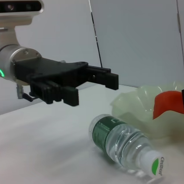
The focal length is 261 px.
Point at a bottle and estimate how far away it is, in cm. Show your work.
Pixel: (125, 145)
Edges: (114, 162), (141, 131)
Span in the image = sqrt((141 - 114)**2 + (162 - 131)**2) = 41 px
Real span ~ 6.1 cm
Depth = focal length * real span / span in the image = 261 * 6.1 / 41 = 38.8 cm
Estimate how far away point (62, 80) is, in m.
0.31
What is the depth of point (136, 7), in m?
0.76
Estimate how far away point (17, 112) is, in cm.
82.0
